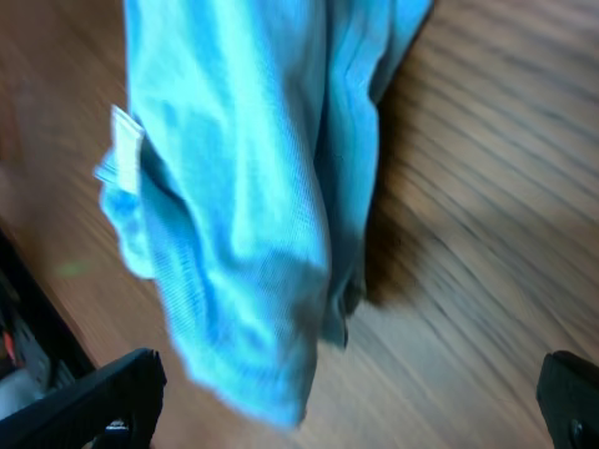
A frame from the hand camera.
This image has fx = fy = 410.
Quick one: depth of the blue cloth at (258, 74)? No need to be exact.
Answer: roughly 13 centimetres
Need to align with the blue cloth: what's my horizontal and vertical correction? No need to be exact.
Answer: left by 3 centimetres and up by 6 centimetres
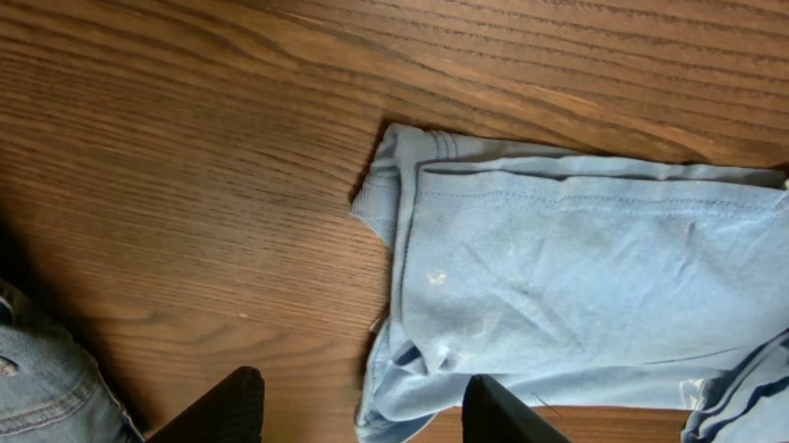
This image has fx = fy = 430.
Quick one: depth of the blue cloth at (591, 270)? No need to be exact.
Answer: roughly 23 centimetres
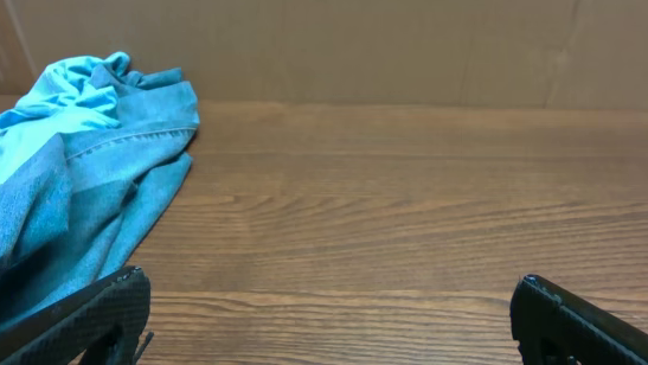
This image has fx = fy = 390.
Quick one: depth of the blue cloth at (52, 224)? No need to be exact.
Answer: roughly 24 centimetres
